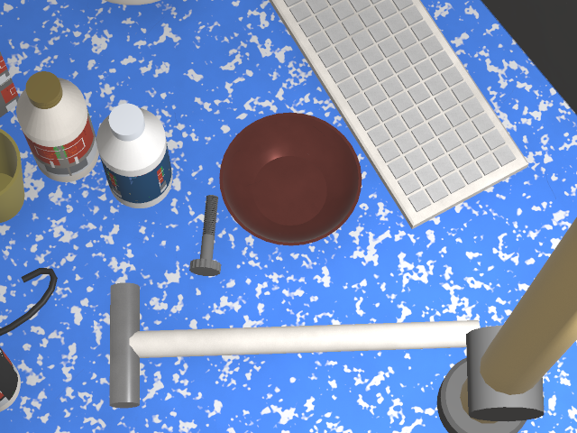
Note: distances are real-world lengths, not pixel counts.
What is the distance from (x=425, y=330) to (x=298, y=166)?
7.99 inches

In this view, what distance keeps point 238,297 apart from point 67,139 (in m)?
0.215

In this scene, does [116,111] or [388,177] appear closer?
[116,111]

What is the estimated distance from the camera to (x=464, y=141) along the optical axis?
1279 mm

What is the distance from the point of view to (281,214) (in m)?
1.265

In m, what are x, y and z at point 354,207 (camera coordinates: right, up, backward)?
(0.061, 0.009, -1.233)

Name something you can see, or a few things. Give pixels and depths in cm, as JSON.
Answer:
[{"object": "bolt", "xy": [207, 242], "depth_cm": 123.8}, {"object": "bottle", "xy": [58, 127], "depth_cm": 117.2}]

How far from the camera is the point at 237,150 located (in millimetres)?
1261

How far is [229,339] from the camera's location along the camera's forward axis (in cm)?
120.2

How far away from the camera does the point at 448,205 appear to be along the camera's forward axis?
1261 mm

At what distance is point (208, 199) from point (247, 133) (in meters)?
0.073

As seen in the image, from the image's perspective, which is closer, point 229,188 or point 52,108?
point 52,108

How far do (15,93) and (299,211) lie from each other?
0.295 metres

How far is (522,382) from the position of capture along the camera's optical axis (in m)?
1.013

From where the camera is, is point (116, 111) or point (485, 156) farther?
point (485, 156)

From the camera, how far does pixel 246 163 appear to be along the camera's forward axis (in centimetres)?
127.2

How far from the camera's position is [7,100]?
1.280m

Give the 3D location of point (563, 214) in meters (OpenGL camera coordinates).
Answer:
(0.262, 0.002, -1.275)
